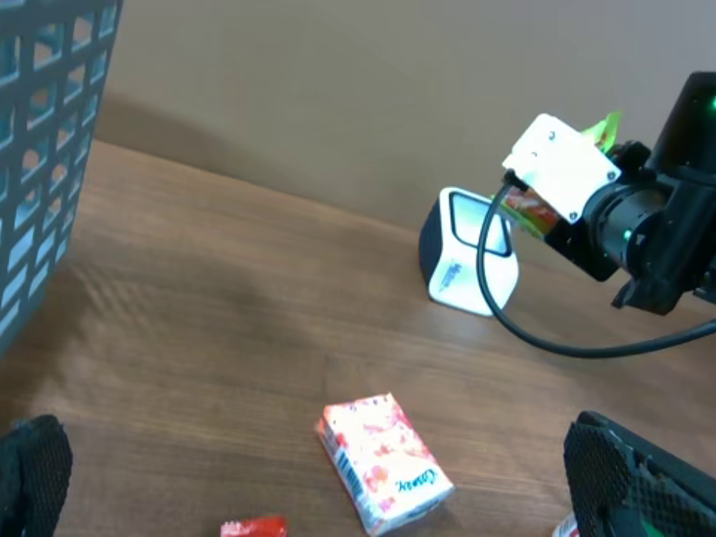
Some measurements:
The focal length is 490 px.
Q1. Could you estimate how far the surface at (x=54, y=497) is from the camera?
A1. Around 8.5 centimeters

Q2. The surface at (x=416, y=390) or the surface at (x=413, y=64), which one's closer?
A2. The surface at (x=416, y=390)

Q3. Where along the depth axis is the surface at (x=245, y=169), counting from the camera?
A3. Around 58.8 centimeters

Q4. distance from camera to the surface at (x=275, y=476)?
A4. Around 27.7 centimeters

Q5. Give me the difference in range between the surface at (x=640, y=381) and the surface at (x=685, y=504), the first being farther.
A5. Around 47.6 centimeters

